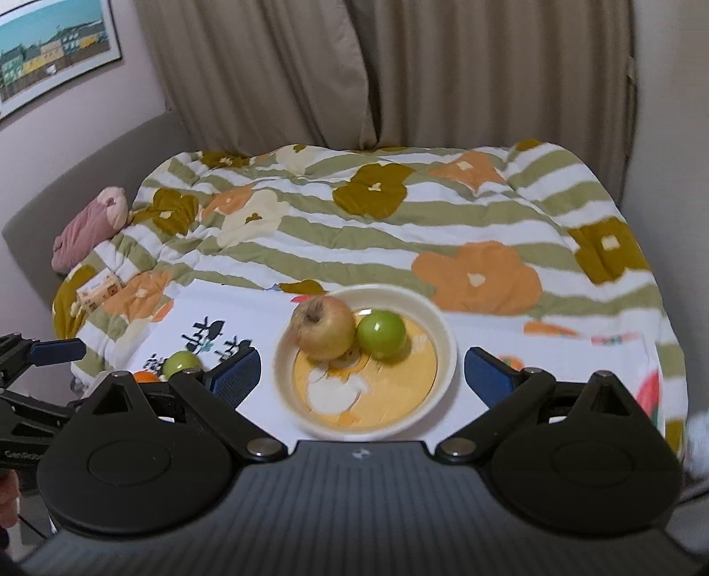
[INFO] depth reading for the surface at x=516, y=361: 331 millimetres
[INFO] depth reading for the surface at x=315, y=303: 356 millimetres
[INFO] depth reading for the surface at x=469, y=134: 1203 millimetres
